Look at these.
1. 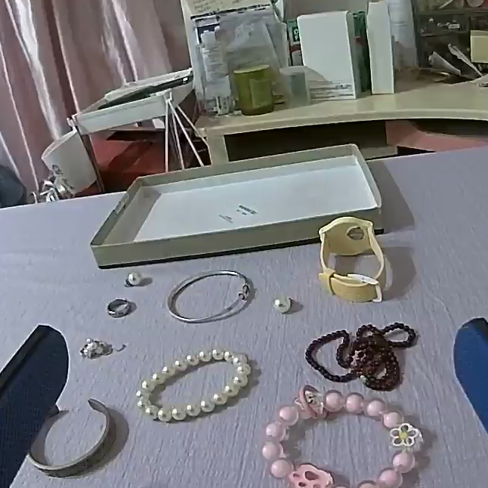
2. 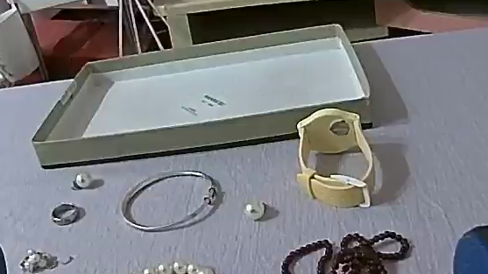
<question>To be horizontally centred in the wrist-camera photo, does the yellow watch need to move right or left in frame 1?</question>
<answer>left</answer>
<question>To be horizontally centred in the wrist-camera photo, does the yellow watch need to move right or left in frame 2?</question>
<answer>left</answer>
